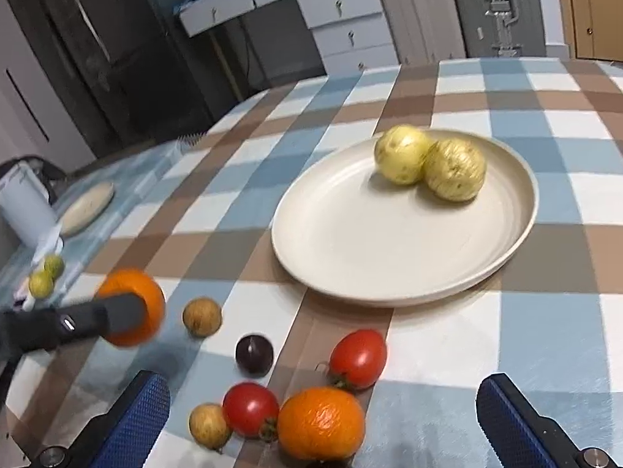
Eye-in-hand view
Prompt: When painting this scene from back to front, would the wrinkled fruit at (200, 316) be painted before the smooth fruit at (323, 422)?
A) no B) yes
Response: B

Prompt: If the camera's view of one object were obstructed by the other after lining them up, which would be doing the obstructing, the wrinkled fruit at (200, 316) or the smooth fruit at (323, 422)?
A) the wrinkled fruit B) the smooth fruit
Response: B

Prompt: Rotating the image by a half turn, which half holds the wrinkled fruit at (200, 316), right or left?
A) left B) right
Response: B

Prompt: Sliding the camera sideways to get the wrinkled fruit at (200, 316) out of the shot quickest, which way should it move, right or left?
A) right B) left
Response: A

